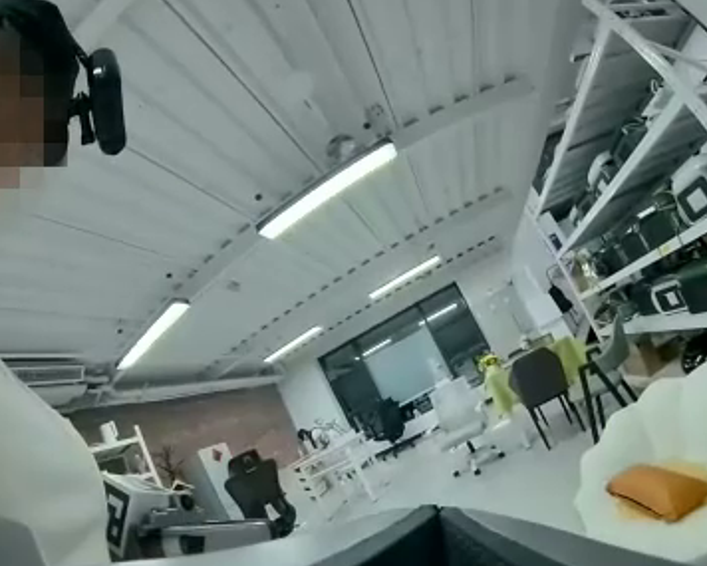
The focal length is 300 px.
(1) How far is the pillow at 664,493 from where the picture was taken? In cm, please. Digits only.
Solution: 40
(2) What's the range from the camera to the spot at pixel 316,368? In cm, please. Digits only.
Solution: 482
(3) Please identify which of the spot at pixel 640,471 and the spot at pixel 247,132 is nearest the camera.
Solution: spot at pixel 640,471
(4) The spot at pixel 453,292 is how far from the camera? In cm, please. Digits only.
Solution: 462
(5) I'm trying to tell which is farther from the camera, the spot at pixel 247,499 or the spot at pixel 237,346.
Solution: spot at pixel 237,346
